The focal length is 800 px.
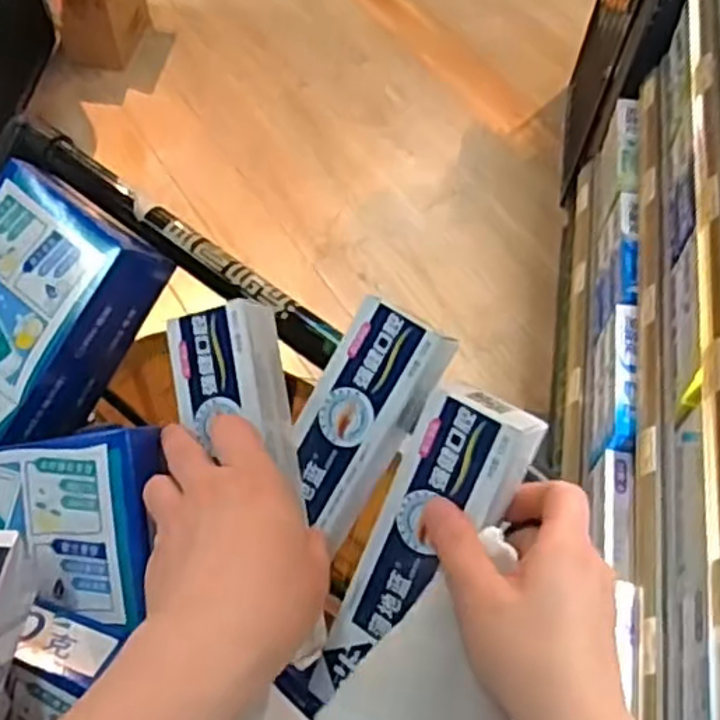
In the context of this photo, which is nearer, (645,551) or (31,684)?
(31,684)

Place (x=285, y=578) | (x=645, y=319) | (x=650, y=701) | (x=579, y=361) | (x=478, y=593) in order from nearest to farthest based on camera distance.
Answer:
(x=285, y=578) < (x=478, y=593) < (x=650, y=701) < (x=645, y=319) < (x=579, y=361)

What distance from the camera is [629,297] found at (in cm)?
131.4

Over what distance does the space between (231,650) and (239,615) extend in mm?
15

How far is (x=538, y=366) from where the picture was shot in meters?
1.783

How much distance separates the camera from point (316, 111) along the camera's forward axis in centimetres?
233.3

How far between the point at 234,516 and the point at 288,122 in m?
2.114

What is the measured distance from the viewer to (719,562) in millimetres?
790

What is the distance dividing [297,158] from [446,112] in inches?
18.09

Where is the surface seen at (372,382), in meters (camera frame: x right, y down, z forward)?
(0.006, 0.012, 0.432)

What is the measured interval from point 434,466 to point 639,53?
54.41 inches

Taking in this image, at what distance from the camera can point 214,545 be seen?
0.319 m

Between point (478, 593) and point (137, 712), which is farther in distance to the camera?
point (478, 593)

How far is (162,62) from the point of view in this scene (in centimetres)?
242.7

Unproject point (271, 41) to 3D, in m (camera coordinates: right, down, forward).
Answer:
(-0.279, -0.999, 2.533)

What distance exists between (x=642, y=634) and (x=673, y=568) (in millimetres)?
98

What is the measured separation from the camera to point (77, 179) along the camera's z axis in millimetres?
557

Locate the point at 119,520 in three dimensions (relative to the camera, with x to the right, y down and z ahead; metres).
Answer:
(-0.120, 0.081, 0.392)

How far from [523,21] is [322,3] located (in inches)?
25.65

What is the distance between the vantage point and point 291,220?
2.040 metres

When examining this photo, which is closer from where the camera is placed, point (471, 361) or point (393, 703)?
point (393, 703)

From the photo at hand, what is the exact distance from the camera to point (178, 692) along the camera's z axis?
269 millimetres

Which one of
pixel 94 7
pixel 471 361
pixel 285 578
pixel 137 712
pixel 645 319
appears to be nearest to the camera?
pixel 137 712
